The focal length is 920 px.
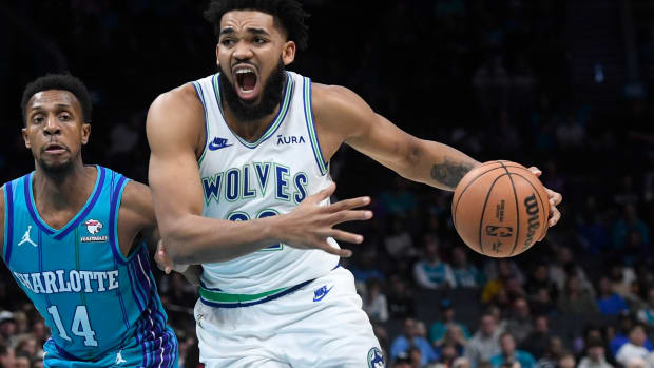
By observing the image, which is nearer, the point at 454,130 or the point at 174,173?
the point at 174,173

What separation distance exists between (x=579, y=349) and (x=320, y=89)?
7.70 metres

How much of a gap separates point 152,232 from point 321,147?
0.87 metres

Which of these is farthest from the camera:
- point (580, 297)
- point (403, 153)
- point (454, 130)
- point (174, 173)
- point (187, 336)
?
point (454, 130)

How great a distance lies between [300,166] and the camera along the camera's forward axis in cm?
404

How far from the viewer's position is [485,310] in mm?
11242

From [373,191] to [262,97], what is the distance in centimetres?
956

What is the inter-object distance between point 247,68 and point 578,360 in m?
7.80

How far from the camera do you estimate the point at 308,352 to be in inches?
156

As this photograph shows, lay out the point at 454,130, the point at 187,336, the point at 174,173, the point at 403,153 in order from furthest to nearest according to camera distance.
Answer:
the point at 454,130 > the point at 187,336 > the point at 403,153 > the point at 174,173

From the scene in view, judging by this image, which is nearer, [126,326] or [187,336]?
[126,326]

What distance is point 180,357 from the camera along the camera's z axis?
30.4 feet

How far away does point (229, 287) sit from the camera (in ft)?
13.4

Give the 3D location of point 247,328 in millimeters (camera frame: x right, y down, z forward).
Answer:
(-347, 630, 4023)

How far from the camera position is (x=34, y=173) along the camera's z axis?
432 cm

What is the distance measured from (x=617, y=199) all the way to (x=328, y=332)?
34.8 ft

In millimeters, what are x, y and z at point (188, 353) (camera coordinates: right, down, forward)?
(-1333, 1633, 8867)

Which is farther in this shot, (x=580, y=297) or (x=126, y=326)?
(x=580, y=297)

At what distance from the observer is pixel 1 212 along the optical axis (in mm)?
4195

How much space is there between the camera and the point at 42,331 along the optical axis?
372 inches

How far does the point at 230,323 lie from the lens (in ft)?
13.4

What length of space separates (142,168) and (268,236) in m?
9.77

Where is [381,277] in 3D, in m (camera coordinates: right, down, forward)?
(0.70, 1.21, 11.86)
